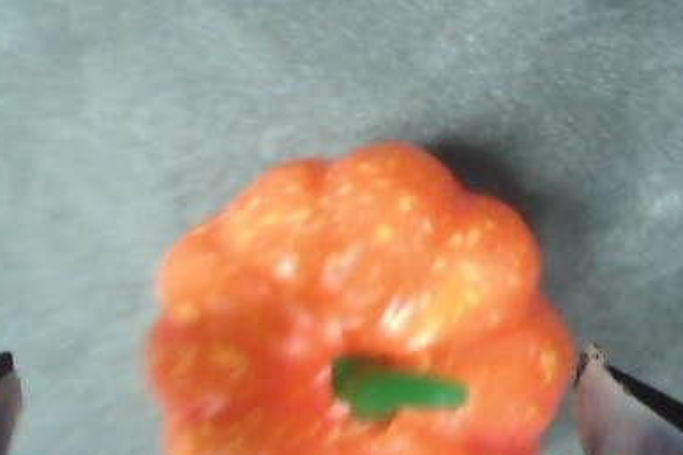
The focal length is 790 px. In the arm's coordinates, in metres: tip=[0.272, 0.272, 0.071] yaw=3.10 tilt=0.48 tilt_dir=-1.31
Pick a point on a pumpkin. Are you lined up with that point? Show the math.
Pumpkin: pixel (360, 353)
Where the gripper would land: (307, 368)
Gap right in the picture: about 0.010 m
Gap up in the picture: about 0.003 m
Picture right, in the arm's axes = (cos(yaw), sin(yaw)) = (cos(3.10), sin(3.10)) = (-0.999, 0.042)
Picture up, in the arm's axes = (-sin(yaw), cos(yaw)) = (-0.042, -0.999)
Move = gap right * picture right + gap up * picture up = 0.010 * (-0.999, 0.042) + 0.003 * (-0.042, -0.999) = (-0.010, -0.003) m
Goal = tip + move = (0.272, 0.272) + (-0.010, -0.003) = (0.262, 0.269) m
Distance to move = sqrt((-0.010)^2 + (-0.003)^2) = 0.010 m
Lined up (within 0.02 m)? 0.010 < 0.02, so yes
